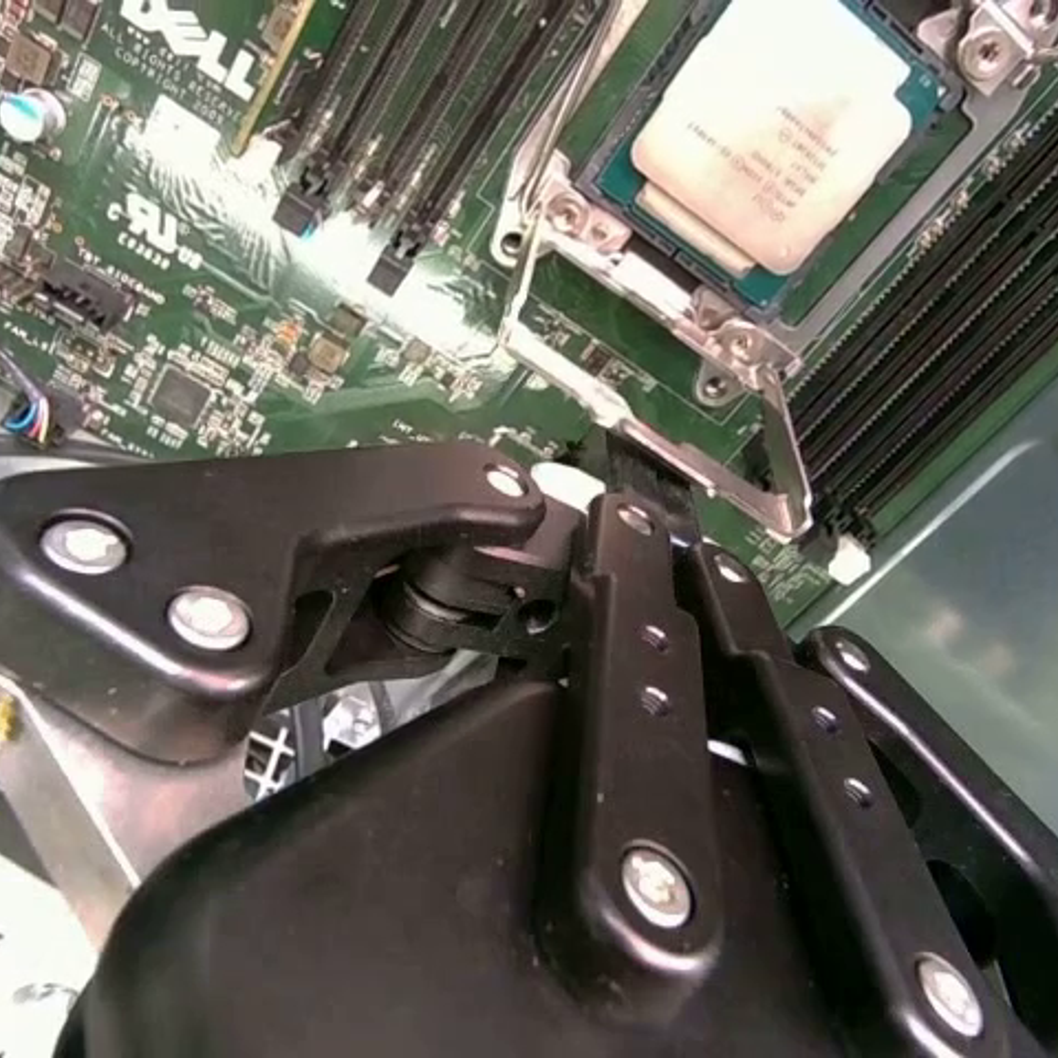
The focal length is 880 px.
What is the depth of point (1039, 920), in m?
0.089
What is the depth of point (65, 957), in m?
0.184
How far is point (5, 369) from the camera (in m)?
0.183
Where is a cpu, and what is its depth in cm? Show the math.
Pixel: (772, 133)
Edge pixels: (682, 60), (857, 204)
Size in pixels = sqrt((857 - 682)**2 + (204 - 60)**2) = 227 px
Real size ~ 4.4 cm
Distance = focal length * real size / size in pixels = 880 * 4.4 / 227 = 17.1 cm
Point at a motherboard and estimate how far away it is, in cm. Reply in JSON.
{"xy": [188, 289], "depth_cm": 19.0}
